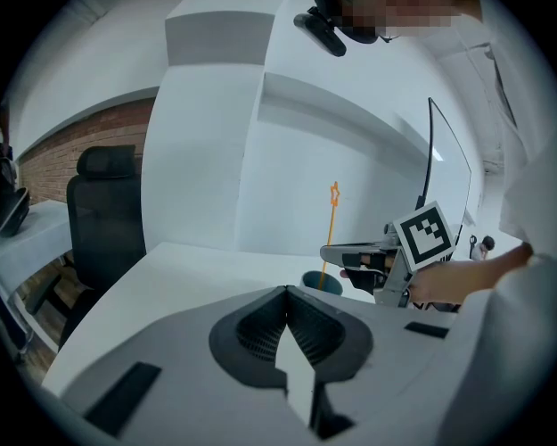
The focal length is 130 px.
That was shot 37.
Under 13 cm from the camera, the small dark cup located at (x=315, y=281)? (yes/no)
No.
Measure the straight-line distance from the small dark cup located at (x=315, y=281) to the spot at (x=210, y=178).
43.4 cm.
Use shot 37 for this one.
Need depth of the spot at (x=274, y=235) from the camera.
71.2 cm.
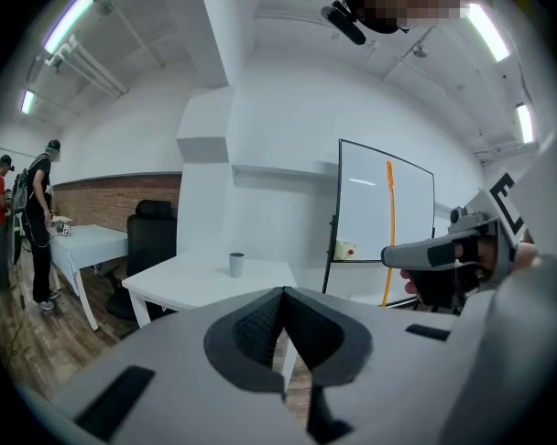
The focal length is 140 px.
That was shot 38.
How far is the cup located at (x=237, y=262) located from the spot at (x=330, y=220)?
89.5 cm.
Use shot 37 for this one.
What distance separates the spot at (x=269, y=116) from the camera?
53.5 cm.
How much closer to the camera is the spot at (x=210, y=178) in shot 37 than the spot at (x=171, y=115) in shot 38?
55.9 cm.
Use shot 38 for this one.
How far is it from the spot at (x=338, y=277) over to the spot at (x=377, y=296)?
64.0 cm.
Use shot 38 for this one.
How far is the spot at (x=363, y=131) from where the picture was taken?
105.6 cm.
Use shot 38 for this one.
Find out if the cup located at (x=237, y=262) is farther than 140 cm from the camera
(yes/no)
No.
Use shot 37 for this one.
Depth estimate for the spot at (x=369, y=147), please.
64.0 cm.
